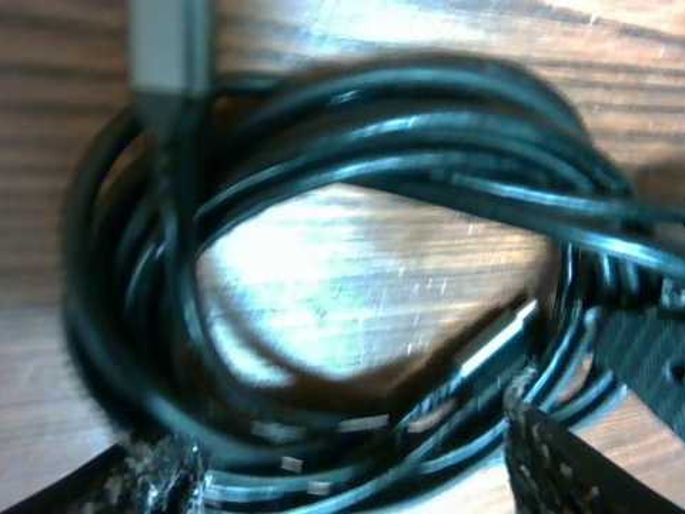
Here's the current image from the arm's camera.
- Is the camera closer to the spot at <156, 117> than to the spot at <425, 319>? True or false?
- True
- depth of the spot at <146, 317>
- 93 mm.
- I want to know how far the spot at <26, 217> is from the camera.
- It's roughly 85 mm from the lens.
